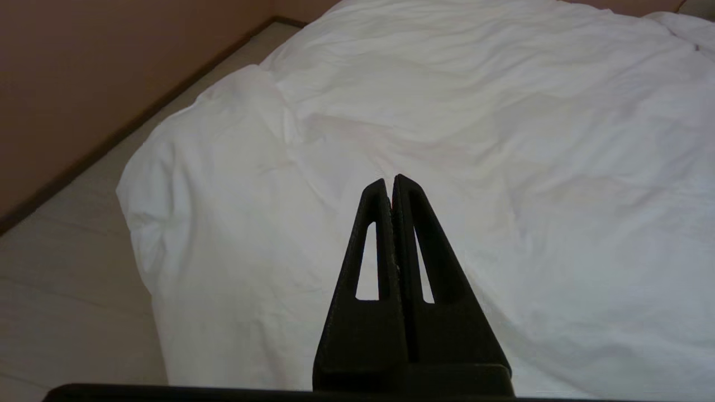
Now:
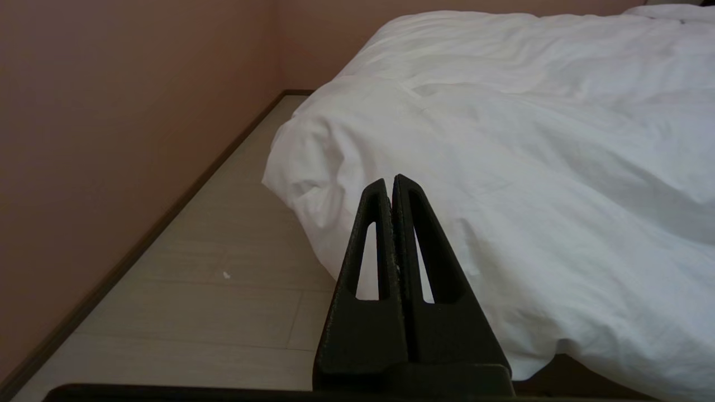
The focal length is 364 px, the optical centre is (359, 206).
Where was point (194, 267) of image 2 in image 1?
[111, 214]
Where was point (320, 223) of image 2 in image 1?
[146, 267]
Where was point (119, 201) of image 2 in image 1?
[32, 132]
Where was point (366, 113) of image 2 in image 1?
[211, 159]
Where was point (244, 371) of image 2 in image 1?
[128, 339]
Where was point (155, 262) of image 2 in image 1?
[73, 201]
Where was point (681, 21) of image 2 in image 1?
[696, 47]
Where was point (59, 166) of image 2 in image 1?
out of view
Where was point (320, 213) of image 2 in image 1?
[148, 256]
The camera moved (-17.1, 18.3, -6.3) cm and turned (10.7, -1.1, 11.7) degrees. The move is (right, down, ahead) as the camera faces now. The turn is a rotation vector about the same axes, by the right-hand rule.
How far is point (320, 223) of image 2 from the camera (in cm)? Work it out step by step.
Match in image 1: (146, 267)
Lens distortion: small
Without the rotation = (146, 267) rotated by (-10.7, 1.1, -11.7) degrees = (167, 383)
Shift in y = 383 - 223 = 160 px
Pixels from centre = 383 - 206 = 177 px
Depth = (focal length * move down - pixels from centre * move ahead) / shift = (364 * 18.3 - 177 * (-6.3)) / 160 = (6661.2 - (-1115.1)) / 160 = 7776.3 / 160 = 48.6 cm
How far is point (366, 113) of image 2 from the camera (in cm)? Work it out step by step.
Match in image 1: (211, 159)
Lens distortion: small
Without the rotation = (211, 159) rotated by (-10.7, 1.1, -11.7) degrees = (219, 257)
Shift in x = 219 - 366 = -147 px
Pixels from centre = 219 - 359 = -140 px
Depth = (focal length * move right - pixels from centre * move ahead) / shift = (364 * (-17.1) - (-140) * (-6.3)) / (-147) = (-6224.4 - 882) / (-147) = -7106.4 / (-147) = 48.3 cm
